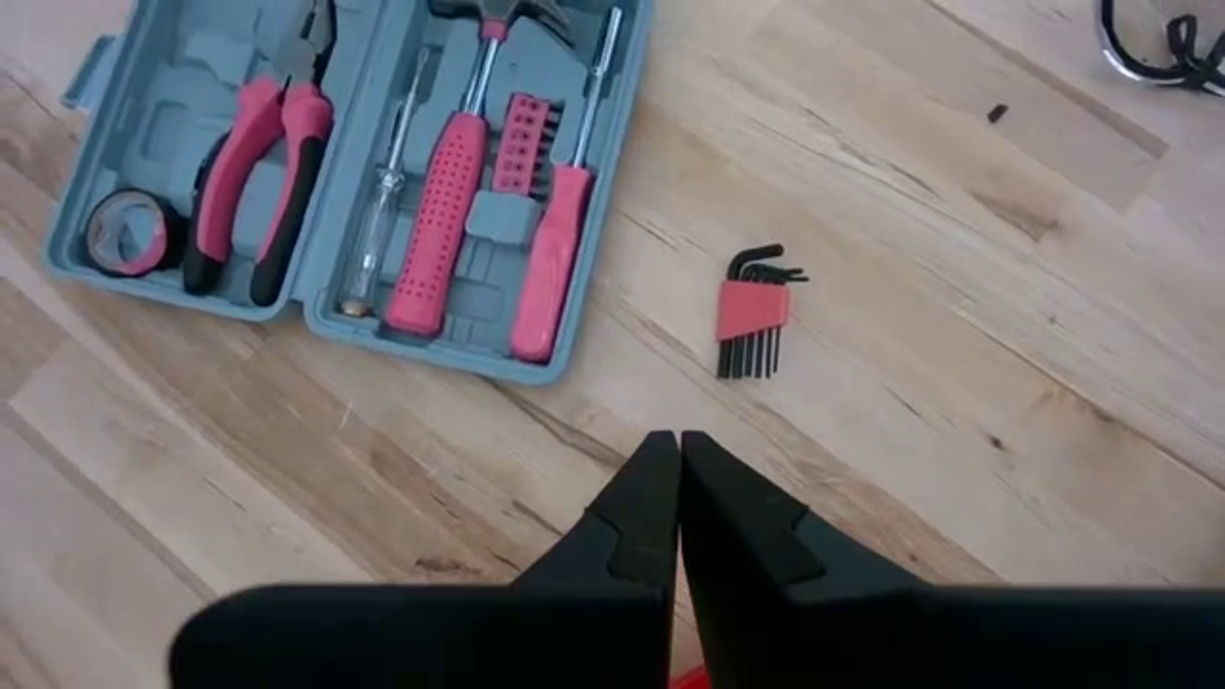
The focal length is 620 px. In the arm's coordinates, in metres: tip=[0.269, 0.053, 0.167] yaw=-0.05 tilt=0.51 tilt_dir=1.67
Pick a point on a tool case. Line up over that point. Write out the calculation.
Tool case: at (163, 75)
Spot straight below the gripper: (675, 446)
Offset right in the image: about -0.257 m
Offset up in the image: about 0.185 m
Image right, in the arm's axes = (cos(yaw), sin(yaw)) = (cos(-0.05), sin(-0.05)) = (0.999, -0.050)
Image up, in the arm's axes = (-sin(yaw), cos(yaw)) = (0.050, 0.999)
Move = offset right * image right + offset up * image up = -0.257 * (0.999, -0.050) + 0.185 * (0.050, 0.999) = (-0.247, 0.198) m
Target = tip + move = (0.269, 0.053) + (-0.247, 0.198) = (0.022, 0.251) m
Length of the move = sqrt((-0.247)^2 + 0.198^2) = 0.317 m
Lined up before moving (within 0.02 m)? 0.317 >= 0.02, so no
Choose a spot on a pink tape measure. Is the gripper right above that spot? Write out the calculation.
Pink tape measure: at (138, 226)
Spot straight below the gripper: (675, 446)
Offset right in the image: about -0.252 m
Offset up in the image: about 0.102 m
Image right, in the arm's axes = (cos(yaw), sin(yaw)) = (cos(-0.05), sin(-0.05)) = (0.999, -0.050)
Image up, in the arm's axes = (-sin(yaw), cos(yaw)) = (0.050, 0.999)
Move = offset right * image right + offset up * image up = -0.252 * (0.999, -0.050) + 0.102 * (0.050, 0.999) = (-0.247, 0.114) m
Target = tip + move = (0.269, 0.053) + (-0.247, 0.114) = (0.022, 0.167) m
Length of the move = sqrt((-0.247)^2 + 0.114^2) = 0.272 m
Lined up (within 0.02 m)? 0.272 >= 0.02, so no
